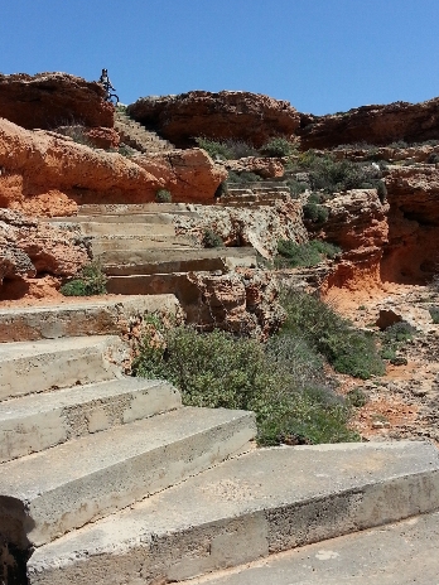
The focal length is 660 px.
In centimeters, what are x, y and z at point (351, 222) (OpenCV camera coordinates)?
(337, -179, 1699)

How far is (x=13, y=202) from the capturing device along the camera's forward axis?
8530mm

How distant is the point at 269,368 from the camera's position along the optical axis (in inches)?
242

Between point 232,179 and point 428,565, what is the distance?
1601 centimetres

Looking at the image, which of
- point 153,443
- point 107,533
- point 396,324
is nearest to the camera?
point 107,533

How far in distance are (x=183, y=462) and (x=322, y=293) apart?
1082cm

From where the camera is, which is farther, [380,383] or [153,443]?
[380,383]

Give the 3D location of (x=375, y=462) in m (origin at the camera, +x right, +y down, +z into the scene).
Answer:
(0.91, 0.99, 3.83)

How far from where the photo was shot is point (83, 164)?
9.73 meters

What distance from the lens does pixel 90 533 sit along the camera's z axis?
287 cm

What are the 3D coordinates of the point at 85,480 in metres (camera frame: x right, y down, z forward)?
(-0.62, 0.87, 2.99)

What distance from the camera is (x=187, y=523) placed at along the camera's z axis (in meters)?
2.98

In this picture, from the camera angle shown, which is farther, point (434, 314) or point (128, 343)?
point (434, 314)

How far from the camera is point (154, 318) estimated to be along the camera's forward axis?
6.02m

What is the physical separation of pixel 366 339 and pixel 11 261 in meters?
6.56

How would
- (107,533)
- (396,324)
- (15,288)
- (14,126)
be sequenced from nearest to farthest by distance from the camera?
(107,533), (15,288), (14,126), (396,324)

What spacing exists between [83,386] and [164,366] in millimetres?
1208

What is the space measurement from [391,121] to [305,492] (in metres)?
25.5

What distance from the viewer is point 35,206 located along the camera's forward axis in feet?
29.4

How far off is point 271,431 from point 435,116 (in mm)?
24303

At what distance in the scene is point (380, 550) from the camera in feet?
10.5

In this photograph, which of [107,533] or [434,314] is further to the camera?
[434,314]

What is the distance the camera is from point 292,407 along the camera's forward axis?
202 inches
